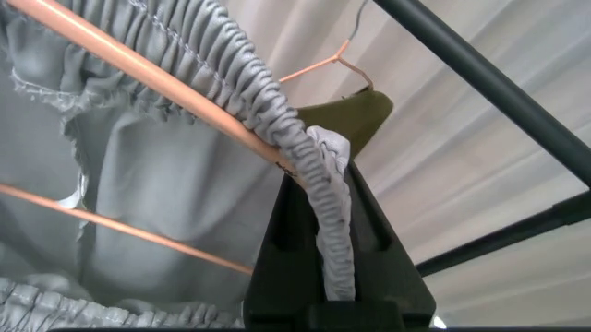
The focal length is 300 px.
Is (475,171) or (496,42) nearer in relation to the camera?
(496,42)

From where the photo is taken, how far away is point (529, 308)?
1167 mm

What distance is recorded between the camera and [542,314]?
1150 mm

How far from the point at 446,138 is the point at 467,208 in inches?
11.86

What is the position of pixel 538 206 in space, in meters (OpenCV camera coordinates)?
(0.790, 0.134, 0.941)

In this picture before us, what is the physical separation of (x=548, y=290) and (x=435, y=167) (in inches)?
24.91

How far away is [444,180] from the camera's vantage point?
1.068m

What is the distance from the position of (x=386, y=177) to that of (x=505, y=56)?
1.849 feet

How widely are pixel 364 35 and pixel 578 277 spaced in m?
1.092

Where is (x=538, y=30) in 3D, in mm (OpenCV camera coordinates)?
(595, -322, 710)

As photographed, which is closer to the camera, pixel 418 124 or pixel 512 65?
pixel 512 65

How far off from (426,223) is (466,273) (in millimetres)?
287

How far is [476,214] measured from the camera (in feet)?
3.540

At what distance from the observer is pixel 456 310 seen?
1.386m

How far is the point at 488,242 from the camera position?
354mm

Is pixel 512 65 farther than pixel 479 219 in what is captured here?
No

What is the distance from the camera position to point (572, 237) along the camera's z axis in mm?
946

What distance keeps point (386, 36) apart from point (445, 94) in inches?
9.97

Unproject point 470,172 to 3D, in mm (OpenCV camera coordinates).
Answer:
(603, 29, 1002)

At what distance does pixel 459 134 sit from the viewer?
37.43 inches

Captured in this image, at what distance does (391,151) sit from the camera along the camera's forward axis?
111.3 cm
